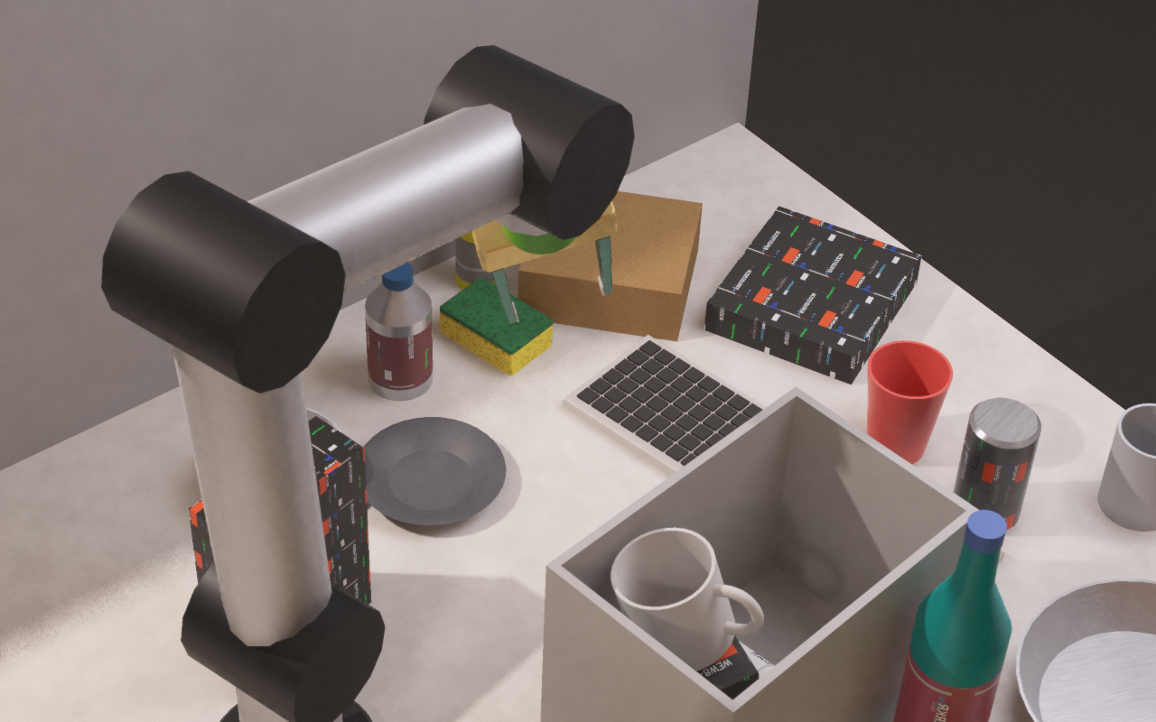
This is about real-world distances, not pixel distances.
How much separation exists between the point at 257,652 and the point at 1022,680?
66.9cm

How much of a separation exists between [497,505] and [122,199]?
0.448 meters

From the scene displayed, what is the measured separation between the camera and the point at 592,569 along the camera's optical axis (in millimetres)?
1793

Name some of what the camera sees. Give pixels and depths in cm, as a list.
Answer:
- box (813, 294): 227.2 cm
- mug (672, 579): 184.7 cm

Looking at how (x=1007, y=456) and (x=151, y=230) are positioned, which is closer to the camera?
(x=151, y=230)

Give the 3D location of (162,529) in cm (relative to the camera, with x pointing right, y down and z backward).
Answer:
(-38.6, 15.6, -205.9)

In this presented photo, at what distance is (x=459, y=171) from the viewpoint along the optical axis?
154.7 centimetres

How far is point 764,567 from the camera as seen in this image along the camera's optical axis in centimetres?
203.8

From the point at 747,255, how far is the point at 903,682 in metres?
0.627

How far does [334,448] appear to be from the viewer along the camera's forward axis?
73.34 inches

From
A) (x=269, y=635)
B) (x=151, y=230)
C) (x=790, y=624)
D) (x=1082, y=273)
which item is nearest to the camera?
(x=151, y=230)

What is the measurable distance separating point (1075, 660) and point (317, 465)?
69.6 centimetres

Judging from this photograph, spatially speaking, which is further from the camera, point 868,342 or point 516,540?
point 868,342

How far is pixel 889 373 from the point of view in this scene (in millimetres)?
2147

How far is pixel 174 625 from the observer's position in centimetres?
197.5

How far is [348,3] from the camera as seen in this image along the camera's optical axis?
2050 millimetres

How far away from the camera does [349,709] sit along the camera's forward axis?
1.870 meters

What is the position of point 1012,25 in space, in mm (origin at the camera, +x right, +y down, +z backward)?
(756, -583, -3856)
